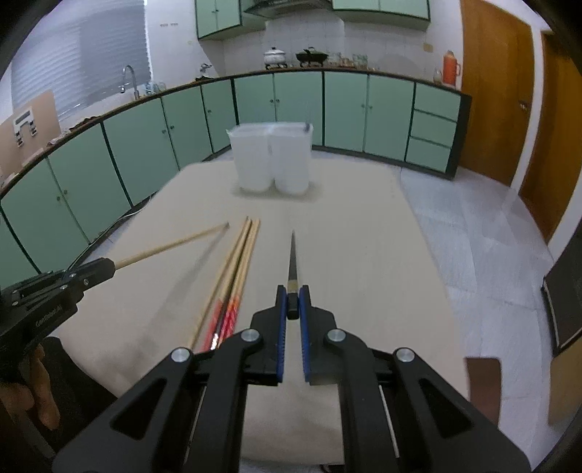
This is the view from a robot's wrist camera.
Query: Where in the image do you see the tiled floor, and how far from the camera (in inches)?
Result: (473, 233), 40.9 in
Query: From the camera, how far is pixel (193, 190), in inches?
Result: Close to 18.3 in.
